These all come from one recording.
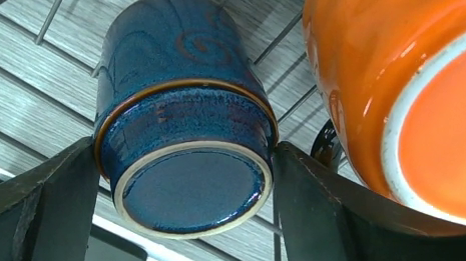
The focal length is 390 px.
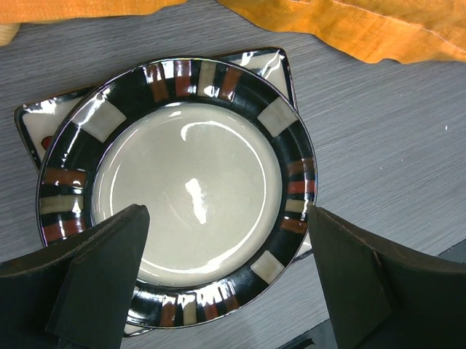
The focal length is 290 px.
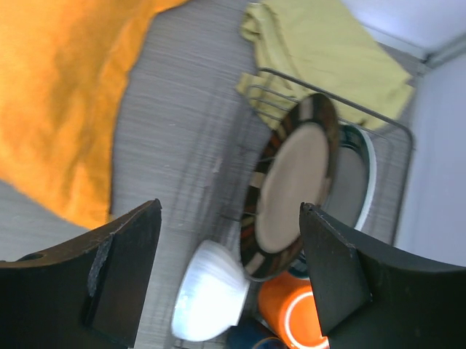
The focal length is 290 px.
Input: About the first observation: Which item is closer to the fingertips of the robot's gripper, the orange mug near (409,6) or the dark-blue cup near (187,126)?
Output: dark-blue cup
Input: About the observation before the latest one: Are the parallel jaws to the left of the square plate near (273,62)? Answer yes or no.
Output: yes
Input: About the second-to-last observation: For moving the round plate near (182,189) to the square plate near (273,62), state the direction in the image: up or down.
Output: up
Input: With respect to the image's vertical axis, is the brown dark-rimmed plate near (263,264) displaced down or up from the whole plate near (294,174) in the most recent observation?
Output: down
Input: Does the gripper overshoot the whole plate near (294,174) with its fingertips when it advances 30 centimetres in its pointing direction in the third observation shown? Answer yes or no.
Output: yes
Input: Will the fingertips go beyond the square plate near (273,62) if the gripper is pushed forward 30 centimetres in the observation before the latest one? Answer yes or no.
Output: yes
